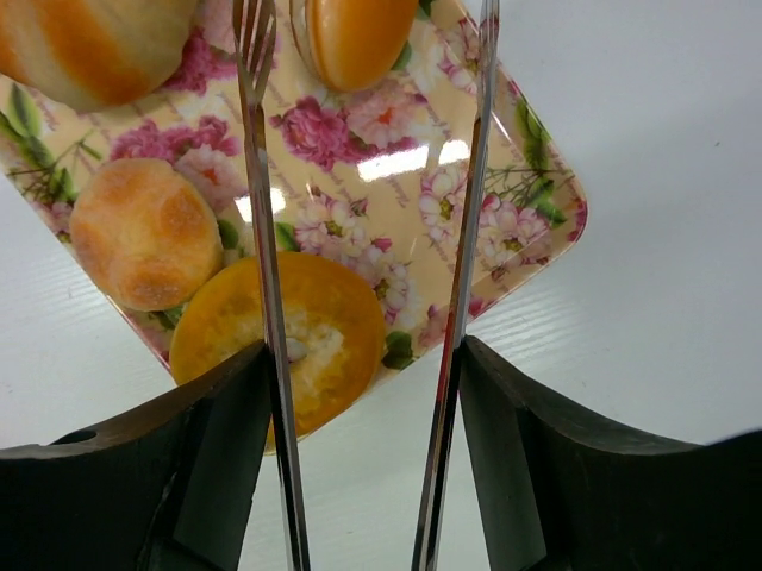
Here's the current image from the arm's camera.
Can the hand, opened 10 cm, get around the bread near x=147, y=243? Yes.
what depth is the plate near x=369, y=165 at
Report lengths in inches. About 8.9 in.
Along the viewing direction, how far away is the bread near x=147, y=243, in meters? About 0.194 m.
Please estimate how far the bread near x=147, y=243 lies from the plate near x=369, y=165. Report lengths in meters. About 0.105 m.
